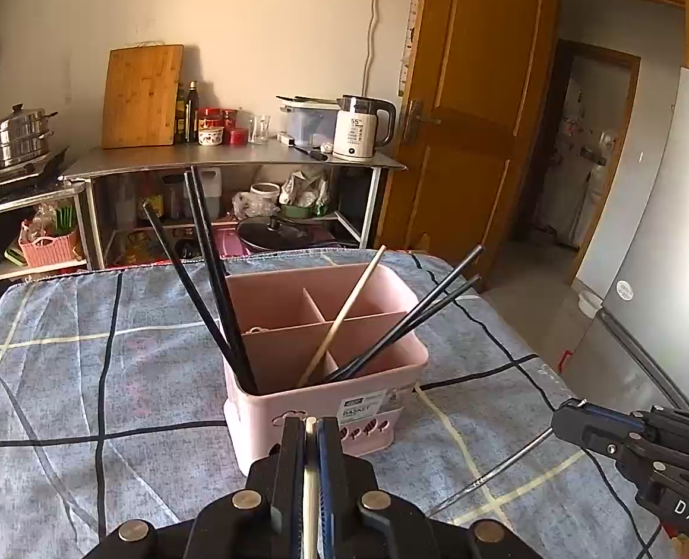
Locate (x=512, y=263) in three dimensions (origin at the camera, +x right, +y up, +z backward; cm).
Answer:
(133.4, 16.0, -268.8)

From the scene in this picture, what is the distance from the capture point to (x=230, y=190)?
1526mm

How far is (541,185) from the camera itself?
9.933ft

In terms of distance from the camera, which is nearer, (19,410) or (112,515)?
(112,515)

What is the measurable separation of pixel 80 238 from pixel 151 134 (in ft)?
1.703

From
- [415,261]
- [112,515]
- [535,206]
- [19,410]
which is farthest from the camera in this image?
[535,206]

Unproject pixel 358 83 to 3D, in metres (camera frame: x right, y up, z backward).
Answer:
(0.082, 0.928, -1.542)

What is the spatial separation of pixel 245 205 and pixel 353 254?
1.007 meters

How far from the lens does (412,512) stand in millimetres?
69

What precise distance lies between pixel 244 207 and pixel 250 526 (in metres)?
1.525

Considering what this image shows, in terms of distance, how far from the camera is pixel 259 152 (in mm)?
1254

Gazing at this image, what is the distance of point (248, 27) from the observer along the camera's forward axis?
4.055ft

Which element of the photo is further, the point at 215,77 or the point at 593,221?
the point at 593,221

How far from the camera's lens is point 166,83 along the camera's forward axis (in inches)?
46.37

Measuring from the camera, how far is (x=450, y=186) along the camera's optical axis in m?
1.604

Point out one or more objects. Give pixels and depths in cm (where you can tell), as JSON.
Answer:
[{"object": "thin metal chopstick", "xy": [490, 476]}, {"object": "wooden cutting board", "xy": [143, 97], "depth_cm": 116.6}, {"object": "cream-coloured chopstick", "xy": [310, 518]}, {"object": "kettle", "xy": [363, 129], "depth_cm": 120.8}]

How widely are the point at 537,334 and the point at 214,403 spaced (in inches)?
79.36

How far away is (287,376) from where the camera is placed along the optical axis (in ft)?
0.876
